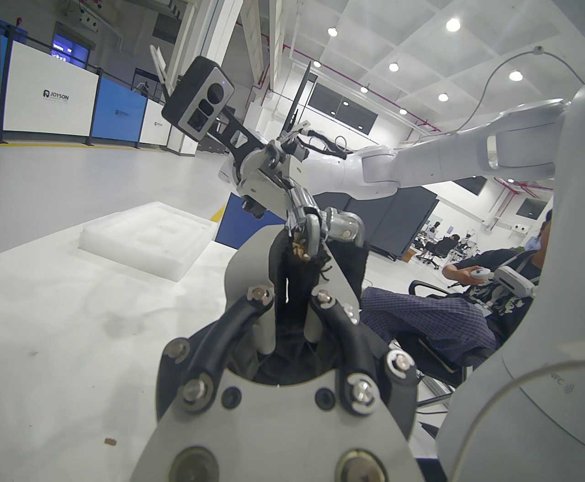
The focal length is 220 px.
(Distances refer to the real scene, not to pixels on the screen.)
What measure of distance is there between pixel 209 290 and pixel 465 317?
2.555ft

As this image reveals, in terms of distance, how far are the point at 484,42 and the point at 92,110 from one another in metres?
6.417

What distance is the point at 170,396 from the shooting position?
6.2 centimetres

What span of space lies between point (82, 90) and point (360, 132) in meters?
7.072

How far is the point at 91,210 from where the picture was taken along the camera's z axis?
180.1 cm

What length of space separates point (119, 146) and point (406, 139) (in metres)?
8.114

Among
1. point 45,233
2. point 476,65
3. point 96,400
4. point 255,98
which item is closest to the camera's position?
point 96,400

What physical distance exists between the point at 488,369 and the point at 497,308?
84.3 centimetres

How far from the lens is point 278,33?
539.8cm

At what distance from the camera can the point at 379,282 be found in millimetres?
3077

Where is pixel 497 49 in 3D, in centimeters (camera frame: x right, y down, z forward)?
(366.3, -328.3, 315.1)

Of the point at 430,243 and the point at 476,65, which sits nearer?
the point at 476,65

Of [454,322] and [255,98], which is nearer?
[454,322]

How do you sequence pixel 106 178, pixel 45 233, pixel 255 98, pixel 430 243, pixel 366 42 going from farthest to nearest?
pixel 255 98 > pixel 430 243 > pixel 366 42 > pixel 106 178 > pixel 45 233

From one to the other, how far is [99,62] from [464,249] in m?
10.507

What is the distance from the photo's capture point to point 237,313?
0.271ft

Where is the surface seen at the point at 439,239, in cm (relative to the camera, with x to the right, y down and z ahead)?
(446.4, -14.9, 592.7)

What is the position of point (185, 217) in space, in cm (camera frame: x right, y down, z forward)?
(-28.5, -8.4, 65.6)

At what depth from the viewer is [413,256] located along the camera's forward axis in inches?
221.03

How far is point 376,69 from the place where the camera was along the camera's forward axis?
536.5cm

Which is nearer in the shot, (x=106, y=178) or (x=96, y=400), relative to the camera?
(x=96, y=400)

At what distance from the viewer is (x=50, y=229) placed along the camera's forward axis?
1396 mm

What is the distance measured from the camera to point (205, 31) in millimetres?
3999
